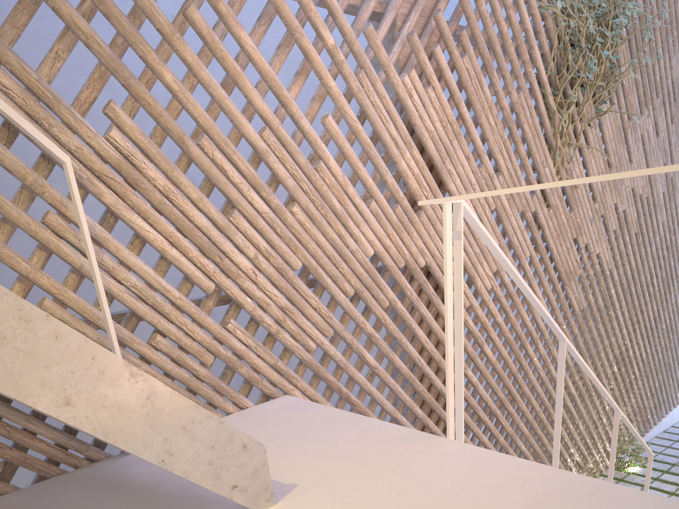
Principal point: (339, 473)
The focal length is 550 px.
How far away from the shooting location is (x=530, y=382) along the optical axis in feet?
9.52

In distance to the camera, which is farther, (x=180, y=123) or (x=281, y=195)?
(x=281, y=195)

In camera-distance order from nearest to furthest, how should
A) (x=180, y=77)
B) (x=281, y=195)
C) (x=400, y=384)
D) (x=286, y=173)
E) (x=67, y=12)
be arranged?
(x=67, y=12) < (x=286, y=173) < (x=400, y=384) < (x=180, y=77) < (x=281, y=195)

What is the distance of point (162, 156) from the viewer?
126cm

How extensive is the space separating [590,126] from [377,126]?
1.62 metres

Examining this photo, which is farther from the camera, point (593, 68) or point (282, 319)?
point (593, 68)

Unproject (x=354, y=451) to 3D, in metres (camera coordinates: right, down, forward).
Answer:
(0.03, -0.05, 1.20)

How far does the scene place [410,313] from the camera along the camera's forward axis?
2.17 meters

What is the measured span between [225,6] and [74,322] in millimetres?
832

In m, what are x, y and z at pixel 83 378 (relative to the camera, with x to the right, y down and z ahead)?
(-0.33, -0.12, 0.71)

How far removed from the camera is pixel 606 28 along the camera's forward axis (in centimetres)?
262

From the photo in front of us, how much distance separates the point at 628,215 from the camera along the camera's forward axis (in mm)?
3319

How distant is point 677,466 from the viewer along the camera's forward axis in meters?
4.04

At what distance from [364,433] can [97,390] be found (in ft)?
2.26

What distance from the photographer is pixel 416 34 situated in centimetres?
174

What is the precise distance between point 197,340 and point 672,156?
152 inches

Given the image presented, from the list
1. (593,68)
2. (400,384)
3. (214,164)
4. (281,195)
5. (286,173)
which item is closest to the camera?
(214,164)

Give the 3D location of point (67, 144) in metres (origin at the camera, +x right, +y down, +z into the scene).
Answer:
(-0.56, -0.68, 1.12)

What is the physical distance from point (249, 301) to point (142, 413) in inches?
32.8

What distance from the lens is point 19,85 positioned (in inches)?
40.9

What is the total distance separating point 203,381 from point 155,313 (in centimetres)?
22

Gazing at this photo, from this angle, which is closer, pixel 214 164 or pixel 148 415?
pixel 148 415

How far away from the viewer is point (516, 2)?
82.6 inches
